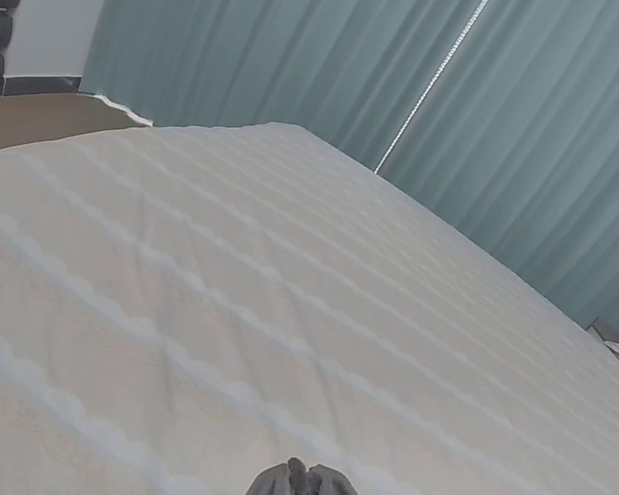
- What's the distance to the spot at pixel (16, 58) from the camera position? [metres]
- Approximately 1.415 metres.
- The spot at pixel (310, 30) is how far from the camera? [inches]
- About 55.6 inches.
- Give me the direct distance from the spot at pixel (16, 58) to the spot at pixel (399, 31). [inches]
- That's roughly 74.2 inches.
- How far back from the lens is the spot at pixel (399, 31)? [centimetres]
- Depth: 132.4 centimetres.
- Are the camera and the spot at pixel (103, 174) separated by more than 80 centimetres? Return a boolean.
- false
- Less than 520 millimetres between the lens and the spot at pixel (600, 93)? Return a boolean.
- false
